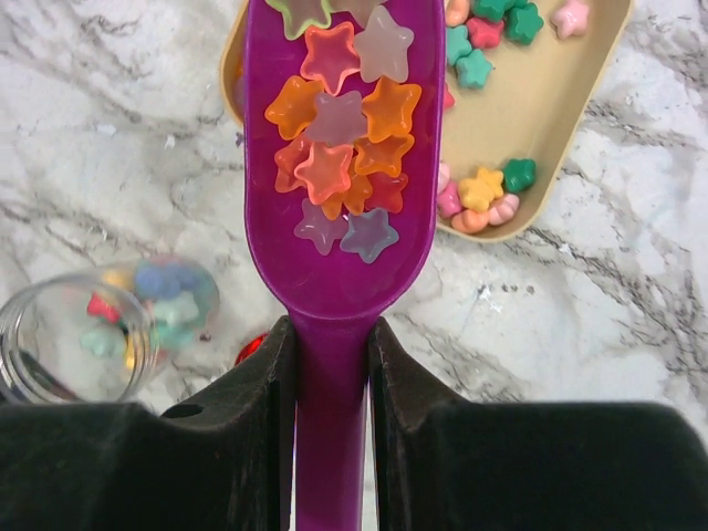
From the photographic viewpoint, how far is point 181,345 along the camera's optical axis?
0.843 ft

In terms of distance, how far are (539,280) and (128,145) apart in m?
0.295

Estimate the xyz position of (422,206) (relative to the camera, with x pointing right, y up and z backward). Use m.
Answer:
(0.019, 0.019, -0.130)

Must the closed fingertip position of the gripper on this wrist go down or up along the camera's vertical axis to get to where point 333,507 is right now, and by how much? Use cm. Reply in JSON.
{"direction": "down", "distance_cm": 5.8}

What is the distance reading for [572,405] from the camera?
0.035 metres

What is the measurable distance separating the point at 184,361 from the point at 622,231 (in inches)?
12.67

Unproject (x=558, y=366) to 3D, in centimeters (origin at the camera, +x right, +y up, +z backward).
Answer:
(14.6, -7.1, -31.4)

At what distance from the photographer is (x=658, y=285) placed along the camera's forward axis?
31.0 centimetres

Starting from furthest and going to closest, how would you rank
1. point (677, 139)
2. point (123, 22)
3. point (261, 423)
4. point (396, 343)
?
point (677, 139) > point (123, 22) > point (396, 343) > point (261, 423)

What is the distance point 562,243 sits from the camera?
30.4 centimetres

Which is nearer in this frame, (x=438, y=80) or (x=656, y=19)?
(x=438, y=80)

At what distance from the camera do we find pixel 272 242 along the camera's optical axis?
136 millimetres

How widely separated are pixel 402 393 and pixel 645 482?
2.20 inches

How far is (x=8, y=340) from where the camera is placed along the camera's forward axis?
18.2 cm

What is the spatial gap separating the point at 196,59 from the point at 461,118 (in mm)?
178

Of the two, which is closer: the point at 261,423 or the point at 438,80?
the point at 261,423

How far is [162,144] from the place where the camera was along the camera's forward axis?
0.285 metres

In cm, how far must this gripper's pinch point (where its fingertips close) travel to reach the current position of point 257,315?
16.5

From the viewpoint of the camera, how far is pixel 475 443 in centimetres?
3.8

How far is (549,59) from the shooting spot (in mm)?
282

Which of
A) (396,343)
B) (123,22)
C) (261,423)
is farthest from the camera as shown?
(123,22)

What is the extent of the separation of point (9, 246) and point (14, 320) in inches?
5.62

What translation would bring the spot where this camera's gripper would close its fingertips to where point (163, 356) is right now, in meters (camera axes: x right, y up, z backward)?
(-0.104, -0.030, -0.095)

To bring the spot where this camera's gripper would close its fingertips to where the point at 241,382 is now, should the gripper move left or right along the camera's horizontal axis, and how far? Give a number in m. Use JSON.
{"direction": "left", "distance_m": 0.019}

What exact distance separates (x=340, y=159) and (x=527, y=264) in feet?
0.697

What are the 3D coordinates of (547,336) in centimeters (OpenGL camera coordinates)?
(13.6, -4.9, -31.1)

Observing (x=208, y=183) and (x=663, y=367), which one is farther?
(x=663, y=367)
